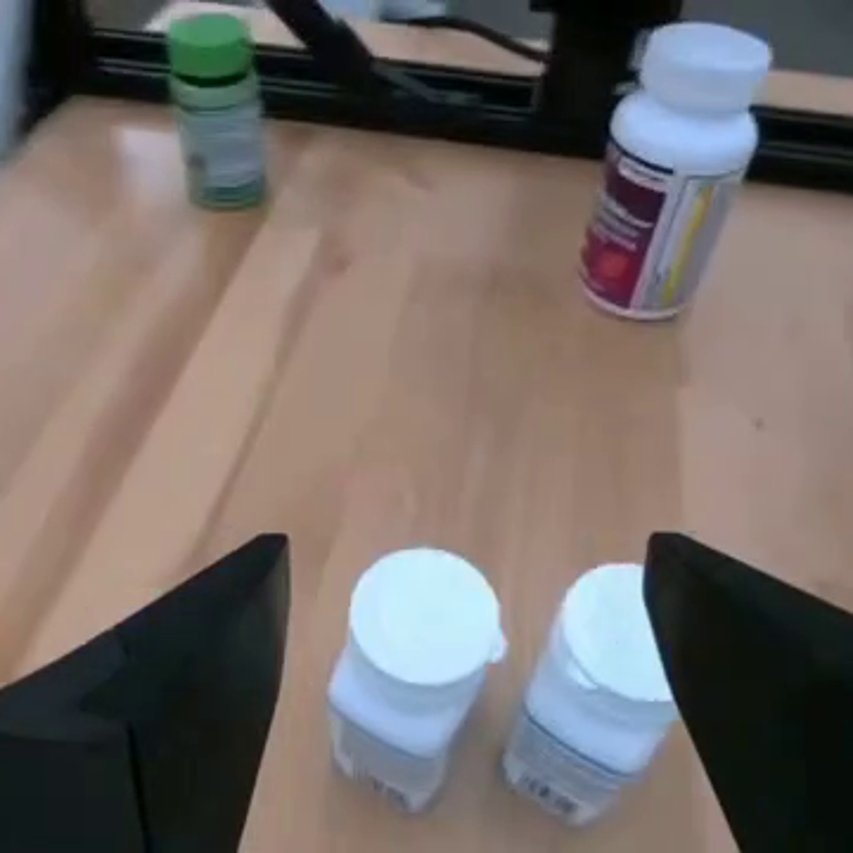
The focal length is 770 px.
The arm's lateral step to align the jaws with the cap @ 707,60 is twelve centimetres to the right.
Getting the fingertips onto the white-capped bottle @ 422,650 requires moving zero centimetres to the left, six centimetres down and seven centimetres forward.
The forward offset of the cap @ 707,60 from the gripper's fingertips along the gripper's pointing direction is twenty-six centimetres.
